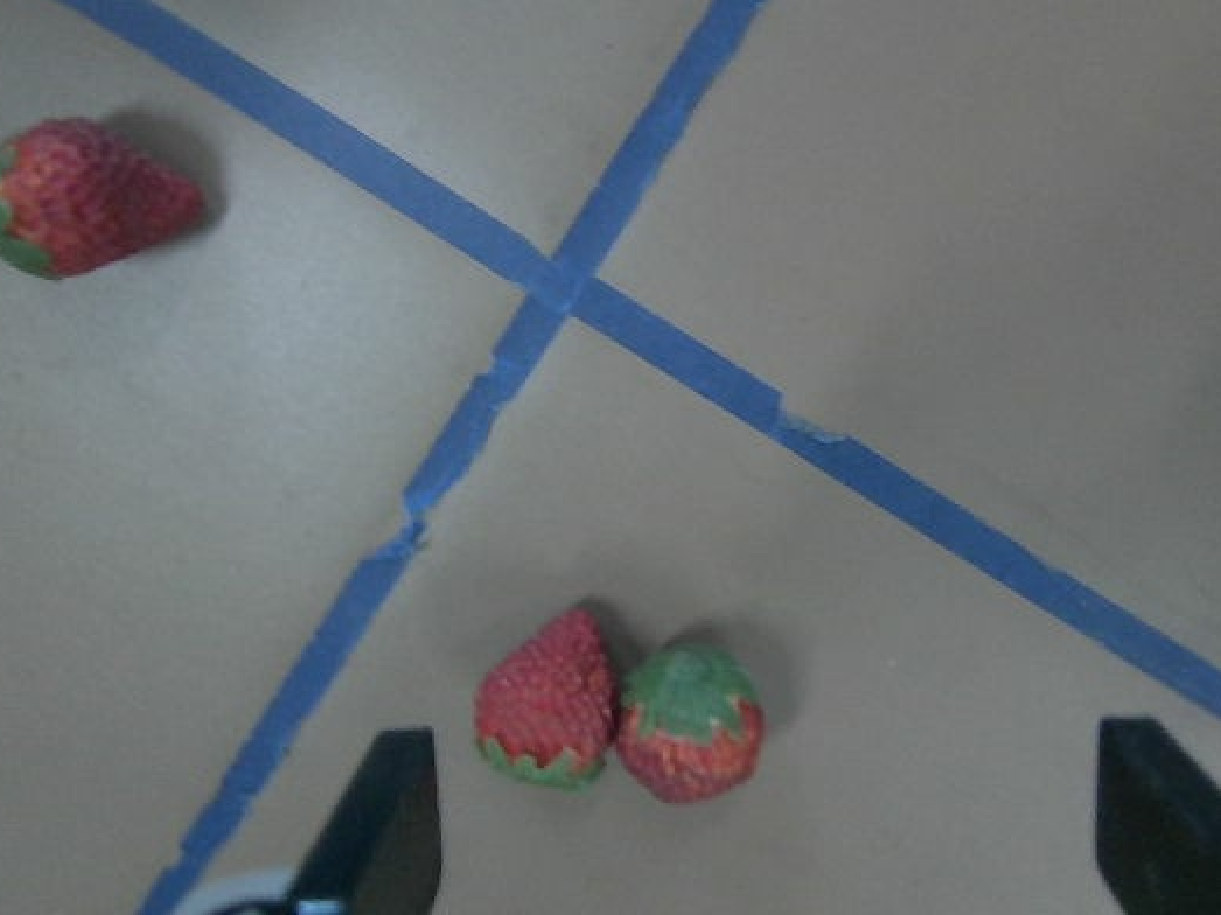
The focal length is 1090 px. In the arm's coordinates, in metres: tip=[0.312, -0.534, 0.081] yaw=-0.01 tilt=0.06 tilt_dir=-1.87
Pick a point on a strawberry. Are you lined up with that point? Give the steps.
Strawberry: at (75, 197)
Going straight down, the gripper lands at: (742, 556)
Offset right in the picture ≈ -0.125 m
Offset up in the picture ≈ 0.084 m
Picture right, in the arm's axes = (cos(yaw), sin(yaw)) = (cos(-0.01), sin(-0.01)) = (1.000, -0.010)
Picture up, in the arm's axes = (-sin(yaw), cos(yaw)) = (0.010, 1.000)
Move = offset right · picture right + offset up · picture up = -0.125 · (1.000, -0.010) + 0.084 · (0.010, 1.000) = (-0.124, 0.085) m
Goal = tip + move = (0.312, -0.534) + (-0.124, 0.085) = (0.188, -0.449) m
Distance to move = √((-0.124)² + 0.085²) = 0.150 m
Lined up (within 0.02 m)? 0.150 ≥ 0.02, so no
